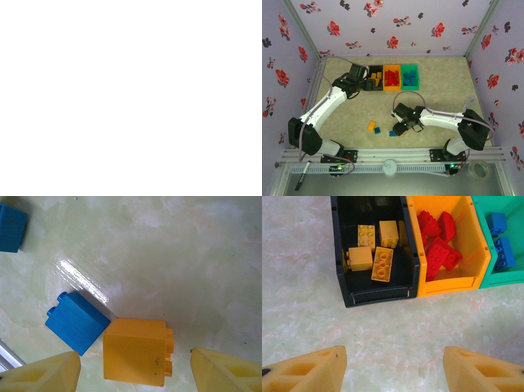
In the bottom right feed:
Do we move right or left to line up with the orange bin seen at (x=448, y=286)? Answer: Right.
Is the black bin seen at (x=376, y=297) on the left or right of the gripper as seen in the photo? Answer: Left.
For alignment with the green bin seen at (x=503, y=279), is a rightward move of the end effector required? Yes or no? Answer: Yes.
